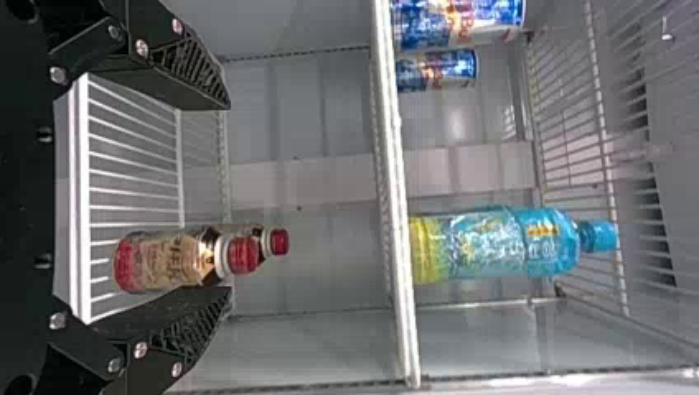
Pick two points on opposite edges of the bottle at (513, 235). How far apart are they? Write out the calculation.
Physical span ≈ 6.2 cm
Endpoints: (511, 209), (516, 273)
Span in pixels = √((516 − 511)² + (273 − 209)²) = 64 px
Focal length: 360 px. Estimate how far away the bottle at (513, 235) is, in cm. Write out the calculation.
Depth = focal length × physical span / span in pixels = 360 × 6.2 / 64 = 34.9 cm
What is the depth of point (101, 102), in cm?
63.2
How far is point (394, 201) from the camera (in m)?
0.30
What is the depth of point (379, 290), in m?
0.65
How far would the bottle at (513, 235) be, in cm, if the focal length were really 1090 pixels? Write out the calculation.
Depth = focal length × physical span / span in pixels = 1090 × 6.2 / 64 = 105.6 cm
